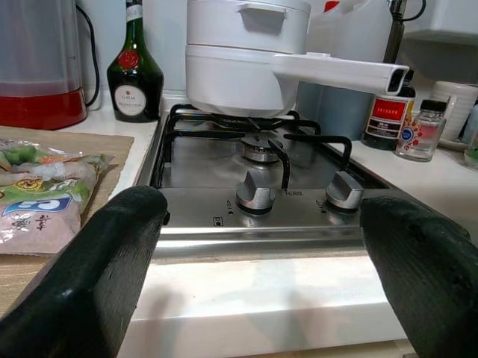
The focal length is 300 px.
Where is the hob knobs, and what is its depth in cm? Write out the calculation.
Location: (255, 195)
Edge pixels: (238, 185), (273, 201)
Span in the image = sqrt((273 - 238)^2 + (201 - 185)^2) = 38 px
Physical span: about 3.2 cm
Distance = focal length * physical span / span in the image = 300 * 3.2 / 38 = 25.3 cm
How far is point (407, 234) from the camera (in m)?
0.07
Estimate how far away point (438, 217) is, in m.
0.07
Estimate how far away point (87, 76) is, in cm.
58.4
